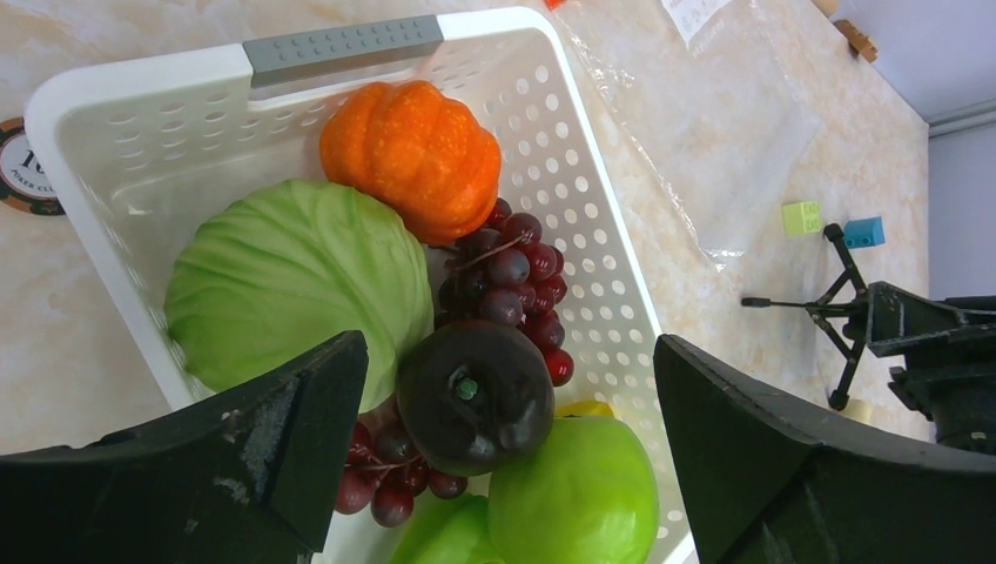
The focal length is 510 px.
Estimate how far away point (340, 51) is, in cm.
18.7
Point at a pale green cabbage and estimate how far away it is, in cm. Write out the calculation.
Location: (298, 269)
Edge pixels: (174, 272), (432, 310)
Span in pixels = √((432 − 174)² + (310 − 272)²) = 261 px
Real span ≈ 9.4 cm
Distance from the camera = focal length × real span ÷ span in pixels = 510 × 9.4 ÷ 261 = 18.4 cm
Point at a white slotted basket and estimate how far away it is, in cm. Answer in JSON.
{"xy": [163, 140], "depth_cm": 18.9}
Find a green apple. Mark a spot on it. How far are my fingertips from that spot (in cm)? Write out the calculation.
Where the fingertips would meet: at (506, 348), depth ≈ 14.9 cm
Green apple: at (572, 496), depth ≈ 20.4 cm
Ahead = object depth − fingertip depth = 20.4 − 14.9 = 5.5 cm
Right of the fingertips ≈ 2.7 cm
Down from the fingertips ≈ 6.7 cm
Distance = √(ahead² + right² + down²) = √(5.5² + 2.7² + 6.7²) = 9.1 cm
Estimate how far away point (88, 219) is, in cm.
14.3
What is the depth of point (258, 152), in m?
0.24
